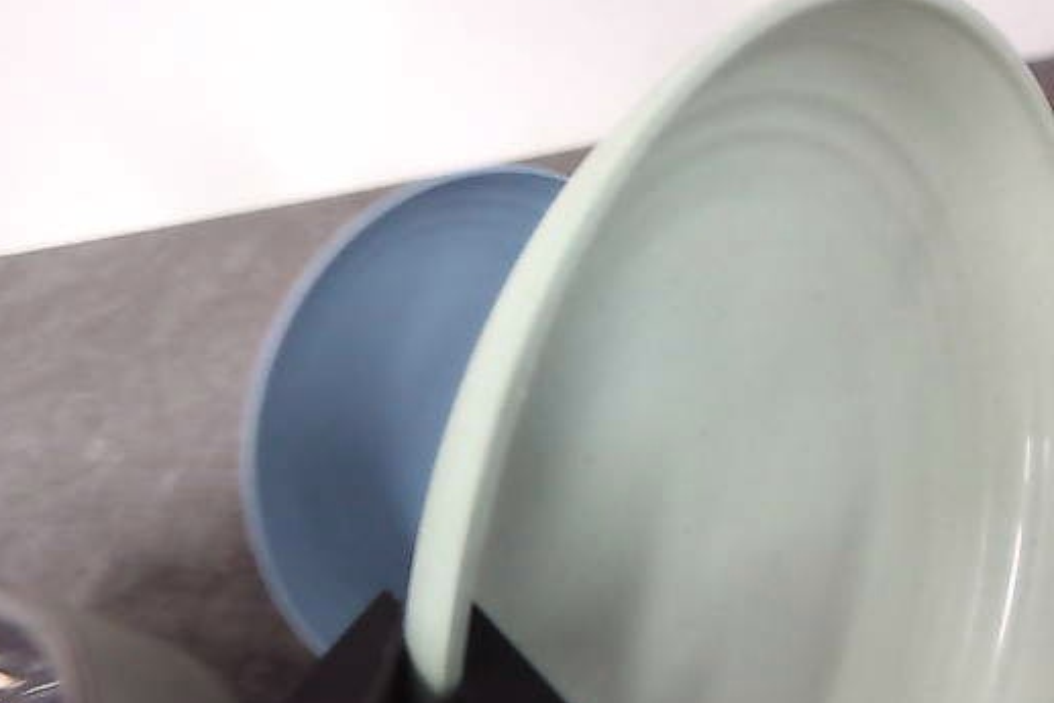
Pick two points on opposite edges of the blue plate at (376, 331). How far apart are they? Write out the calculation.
Real size ≈ 16.0 cm
Opposite edges: (281, 611), (447, 177)
Apparent size = √((447 − 281)² + (611 − 177)²) = 465 px
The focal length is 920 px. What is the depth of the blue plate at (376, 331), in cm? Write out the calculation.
Distance = focal length × real size / apparent size = 920 × 16.0 / 465 = 31.7 cm
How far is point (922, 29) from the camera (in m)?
0.141
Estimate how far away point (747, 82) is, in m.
0.134
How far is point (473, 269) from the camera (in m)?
0.346
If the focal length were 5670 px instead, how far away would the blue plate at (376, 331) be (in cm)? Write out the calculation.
Distance = focal length × real size / apparent size = 5670 × 16.0 / 465 = 195.1 cm
